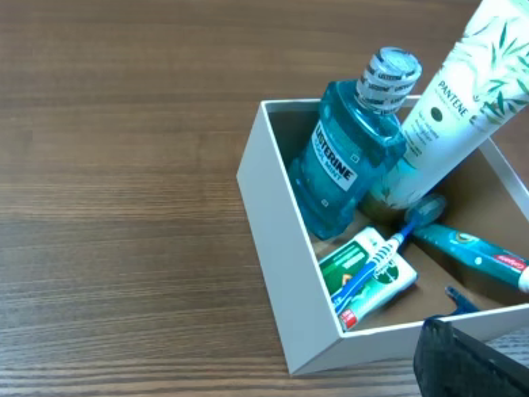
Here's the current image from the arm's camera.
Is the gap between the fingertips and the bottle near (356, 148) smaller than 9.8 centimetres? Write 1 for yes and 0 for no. 0
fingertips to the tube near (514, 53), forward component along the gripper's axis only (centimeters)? 20.7 centimetres
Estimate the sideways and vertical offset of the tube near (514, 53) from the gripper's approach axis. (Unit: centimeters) 19.0 centimetres right, then 2.7 centimetres up
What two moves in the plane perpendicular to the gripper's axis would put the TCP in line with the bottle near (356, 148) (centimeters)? 10.4 centimetres right, then 3.9 centimetres down
